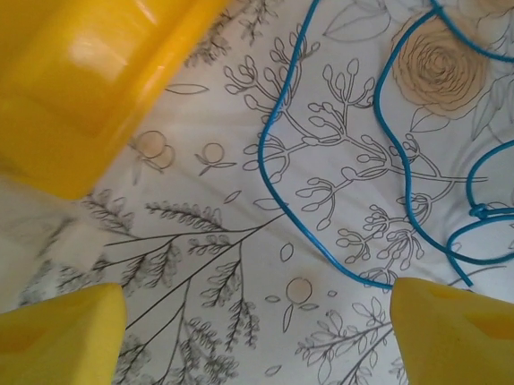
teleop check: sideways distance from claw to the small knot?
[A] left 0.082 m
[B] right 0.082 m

B

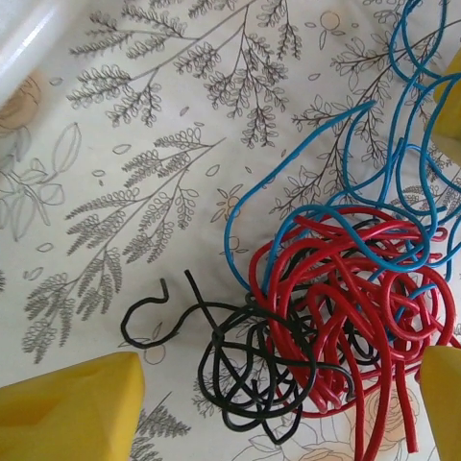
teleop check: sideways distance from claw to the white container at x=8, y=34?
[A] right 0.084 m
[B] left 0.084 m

B

